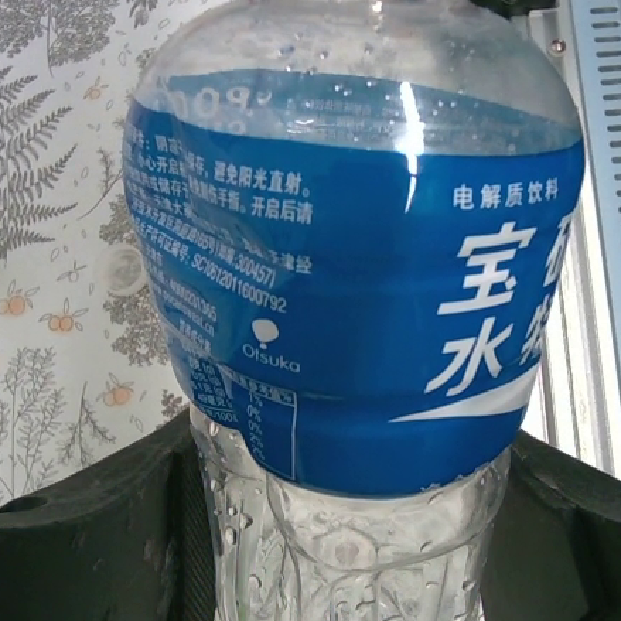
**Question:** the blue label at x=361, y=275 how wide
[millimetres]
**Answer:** 55

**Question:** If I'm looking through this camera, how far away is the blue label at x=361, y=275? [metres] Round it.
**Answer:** 0.06

